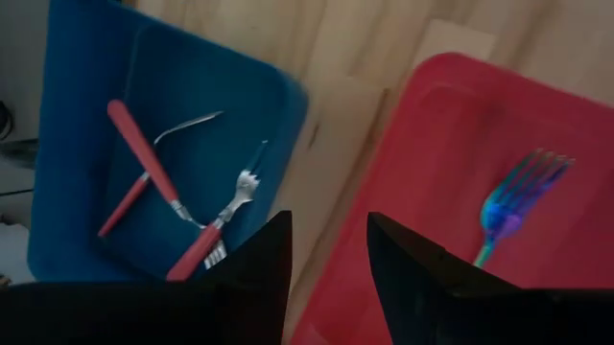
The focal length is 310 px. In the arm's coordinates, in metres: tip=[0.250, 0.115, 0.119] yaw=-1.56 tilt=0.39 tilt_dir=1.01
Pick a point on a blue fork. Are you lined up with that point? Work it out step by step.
Blue fork: at (542, 167)
Going straight down, the gripper lands at: (379, 177)
Offset right in the image ≈ 0.103 m
Offset up in the image ≈ 0.011 m
Image right, in the arm's axes = (cos(yaw), sin(yaw)) = (cos(-1.56), sin(-1.56)) = (0.011, -1.000)
Image up, in the arm's axes = (-sin(yaw), cos(yaw)) = (1.000, 0.011)
Move = offset right × image right + offset up × image up = 0.103 × (0.011, -1.000) + 0.011 × (1.000, 0.011) = (0.012, -0.103) m
Target = tip + move = (0.250, 0.115) + (0.012, -0.103) = (0.262, 0.012) m
Length of the move = √(0.012² + (-0.103)²) = 0.104 m
Lined up (within 0.02 m)? 0.104 ≥ 0.02, so no
